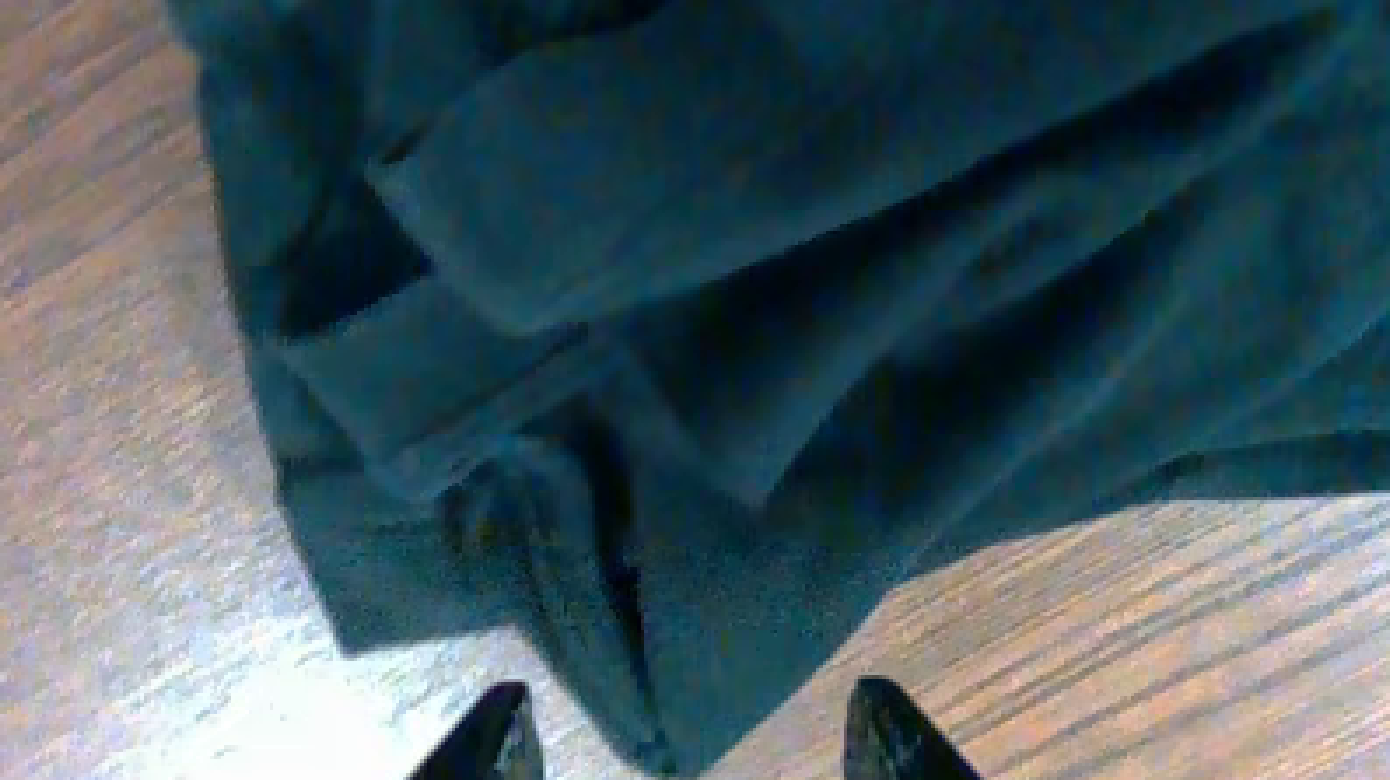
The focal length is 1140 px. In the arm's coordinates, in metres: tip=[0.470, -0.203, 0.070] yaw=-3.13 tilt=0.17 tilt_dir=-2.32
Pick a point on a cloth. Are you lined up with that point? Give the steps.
Cloth: pixel (1178, 141)
Spot straight below the gripper: (646, 449)
Offset right in the picture ~ 0.060 m
Offset up in the picture ~ 0.042 m
Picture right, in the arm's axes = (cos(yaw), sin(yaw)) = (cos(-3.13), sin(-3.13)) = (-1.000, -0.012)
Picture up, in the arm's axes = (-sin(yaw), cos(yaw)) = (0.012, -1.000)
Move = offset right * picture right + offset up * picture up = 0.060 * (-1.000, -0.012) + 0.042 * (0.012, -1.000) = (-0.059, -0.043) m
Goal = tip + move = (0.470, -0.203) + (-0.059, -0.043) = (0.411, -0.246) m
Distance to move = sqrt((-0.059)**2 + (-0.043)**2) = 0.073 m
Lined up (within 0.02 m)? 0.073 >= 0.02, so no
